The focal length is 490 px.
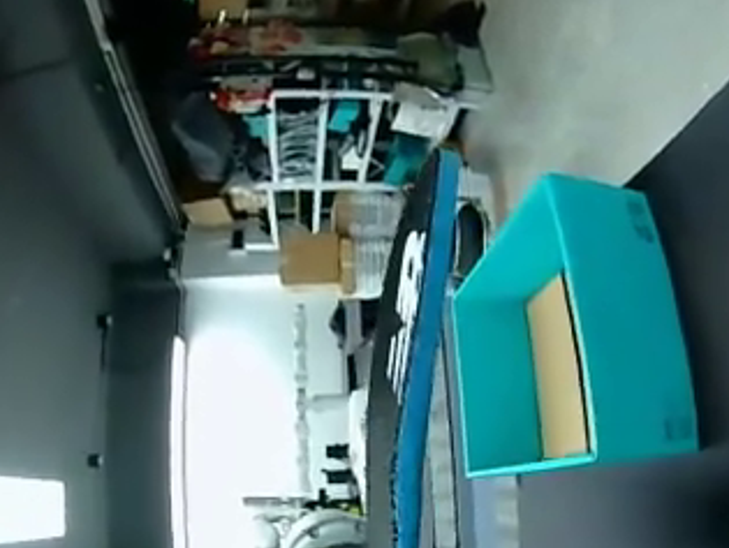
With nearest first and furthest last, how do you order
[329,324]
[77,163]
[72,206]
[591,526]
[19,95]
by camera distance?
[591,526] < [19,95] < [77,163] < [72,206] < [329,324]

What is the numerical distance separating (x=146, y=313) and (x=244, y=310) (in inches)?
42.94

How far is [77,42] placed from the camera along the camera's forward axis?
2.69 meters

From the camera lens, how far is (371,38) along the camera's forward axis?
3.16m

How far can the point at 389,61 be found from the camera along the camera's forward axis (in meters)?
2.95

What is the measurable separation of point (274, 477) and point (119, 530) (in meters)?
1.78

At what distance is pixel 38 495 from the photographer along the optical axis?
1.74 metres

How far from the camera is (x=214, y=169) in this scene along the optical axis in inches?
137.89

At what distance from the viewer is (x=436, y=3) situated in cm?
416.0

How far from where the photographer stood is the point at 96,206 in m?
4.02

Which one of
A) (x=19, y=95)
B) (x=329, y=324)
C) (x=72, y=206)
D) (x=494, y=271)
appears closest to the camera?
(x=494, y=271)

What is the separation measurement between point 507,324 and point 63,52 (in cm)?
327.6

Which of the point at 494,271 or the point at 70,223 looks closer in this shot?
the point at 494,271

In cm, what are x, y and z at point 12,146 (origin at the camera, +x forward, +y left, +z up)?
(289.2, 257.9, 114.8)

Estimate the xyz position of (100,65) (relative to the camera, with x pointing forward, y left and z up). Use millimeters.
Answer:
(3066, 1928, 1701)

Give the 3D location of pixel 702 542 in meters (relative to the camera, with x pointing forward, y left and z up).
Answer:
(0.343, -0.343, -0.243)

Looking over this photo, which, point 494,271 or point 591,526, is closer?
point 591,526

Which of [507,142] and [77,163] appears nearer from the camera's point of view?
[507,142]

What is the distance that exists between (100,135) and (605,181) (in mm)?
3412

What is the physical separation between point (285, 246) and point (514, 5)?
204.1 centimetres

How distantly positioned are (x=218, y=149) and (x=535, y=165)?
2107mm

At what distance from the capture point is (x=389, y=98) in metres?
3.20

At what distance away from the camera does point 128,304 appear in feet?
16.22
